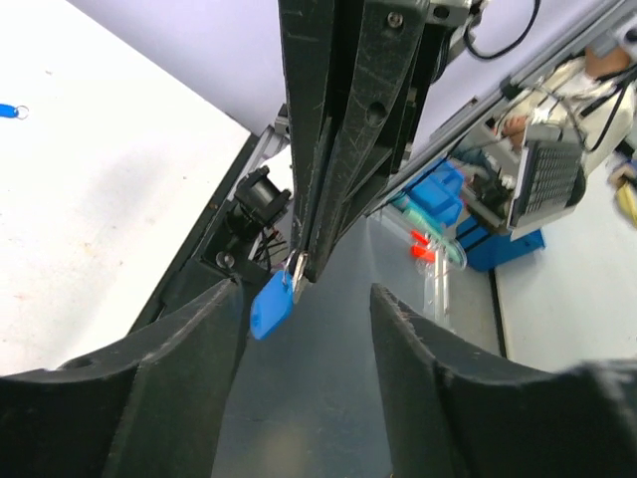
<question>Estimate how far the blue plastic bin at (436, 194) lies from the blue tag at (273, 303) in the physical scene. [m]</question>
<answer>1.012 m</answer>
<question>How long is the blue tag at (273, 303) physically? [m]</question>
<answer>0.027 m</answer>
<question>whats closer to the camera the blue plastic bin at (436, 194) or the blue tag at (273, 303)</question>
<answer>the blue tag</answer>
